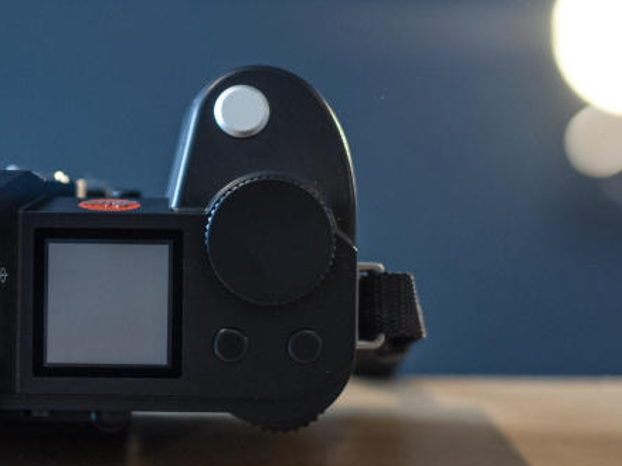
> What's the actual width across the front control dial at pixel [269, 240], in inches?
Approximately 1 inch
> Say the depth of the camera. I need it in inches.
Approximately 12 inches
